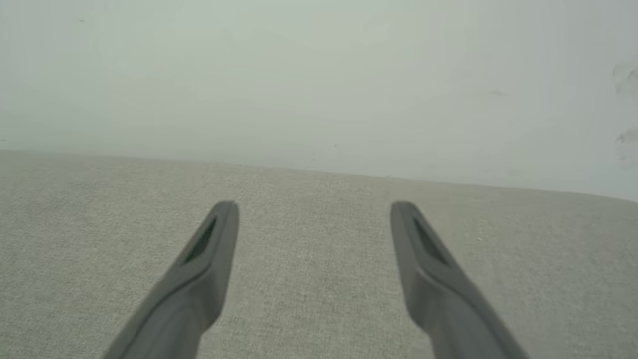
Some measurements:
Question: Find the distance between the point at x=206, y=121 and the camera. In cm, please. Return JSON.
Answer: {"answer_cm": 65.9}

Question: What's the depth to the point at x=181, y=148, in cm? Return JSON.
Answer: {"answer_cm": 69.1}

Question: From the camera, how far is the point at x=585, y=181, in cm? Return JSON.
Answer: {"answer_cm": 61.1}

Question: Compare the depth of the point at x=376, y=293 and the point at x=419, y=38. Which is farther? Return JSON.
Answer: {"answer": "point at x=419, y=38"}

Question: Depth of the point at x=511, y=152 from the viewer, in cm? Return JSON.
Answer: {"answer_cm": 60.7}

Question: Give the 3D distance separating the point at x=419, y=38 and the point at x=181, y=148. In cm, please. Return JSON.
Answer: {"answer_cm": 43.7}

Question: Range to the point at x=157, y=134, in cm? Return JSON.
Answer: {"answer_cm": 68.6}

